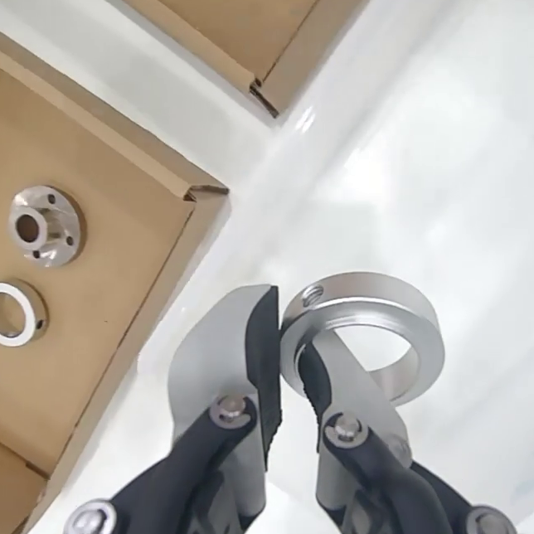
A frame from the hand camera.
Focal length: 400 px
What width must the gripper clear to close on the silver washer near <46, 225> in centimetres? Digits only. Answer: 5.9
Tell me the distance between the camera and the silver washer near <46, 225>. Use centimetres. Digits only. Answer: 25.9
